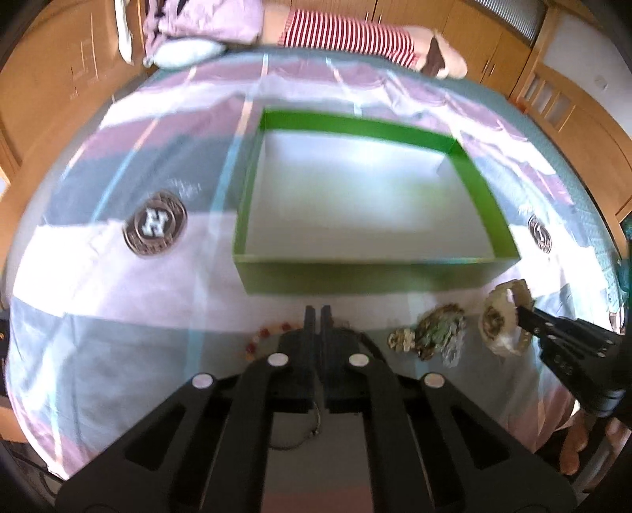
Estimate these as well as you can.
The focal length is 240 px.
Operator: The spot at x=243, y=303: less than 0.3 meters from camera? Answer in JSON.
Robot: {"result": true}
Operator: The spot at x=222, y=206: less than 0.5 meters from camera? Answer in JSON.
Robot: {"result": true}
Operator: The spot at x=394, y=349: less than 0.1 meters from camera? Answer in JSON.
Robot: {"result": false}
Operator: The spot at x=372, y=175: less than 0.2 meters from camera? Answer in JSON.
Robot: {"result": false}
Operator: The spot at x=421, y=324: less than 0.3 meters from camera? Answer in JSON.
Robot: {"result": true}
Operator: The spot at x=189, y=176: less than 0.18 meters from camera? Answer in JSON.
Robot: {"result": false}
